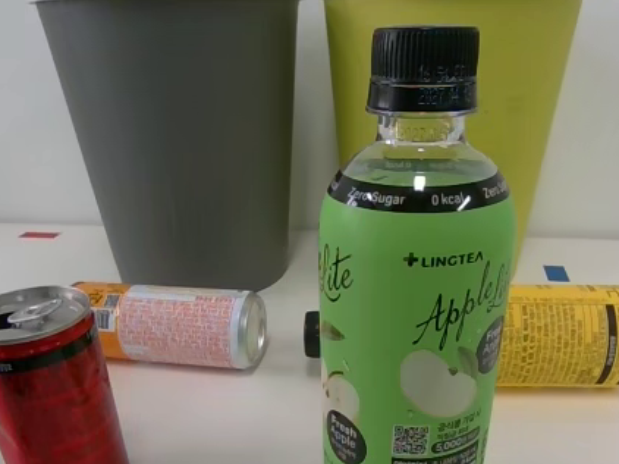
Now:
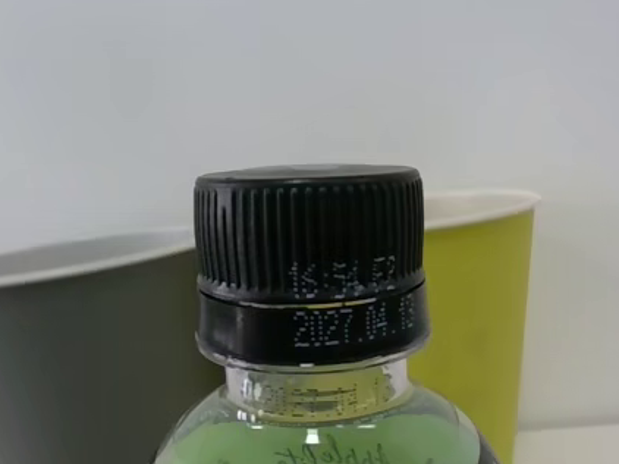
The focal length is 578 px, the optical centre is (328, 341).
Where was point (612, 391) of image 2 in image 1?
out of view
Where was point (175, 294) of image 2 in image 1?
[264, 35]
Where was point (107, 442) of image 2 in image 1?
[198, 159]
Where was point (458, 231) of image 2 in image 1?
out of view
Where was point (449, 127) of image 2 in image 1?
out of view
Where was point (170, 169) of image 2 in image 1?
out of view
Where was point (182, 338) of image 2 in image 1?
[265, 79]
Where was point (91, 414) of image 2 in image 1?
[188, 131]
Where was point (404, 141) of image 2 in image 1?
out of view
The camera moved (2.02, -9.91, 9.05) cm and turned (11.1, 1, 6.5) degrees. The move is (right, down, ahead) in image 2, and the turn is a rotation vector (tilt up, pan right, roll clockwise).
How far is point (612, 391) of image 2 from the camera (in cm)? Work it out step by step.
In image 1: out of view, so can't triangulate
Depth: about 52.2 cm
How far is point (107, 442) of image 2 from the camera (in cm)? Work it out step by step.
In image 1: (198, 159)
Lens distortion: small
With the camera's turn undone = (198, 159) rotated by (-11.1, -1, -6.5) degrees = (180, 291)
Parallax in y = 291 - 442 = -151 px
Pixels from centre = 291 - 341 = -50 px
Depth = (focal length * move down - pixels from centre * move ahead) / parallax = (578 * (-9.91) - (-50) * 9.05) / (-151) = (-5727.98 - (-452.5)) / (-151) = -5275.48 / (-151) = 34.9 cm
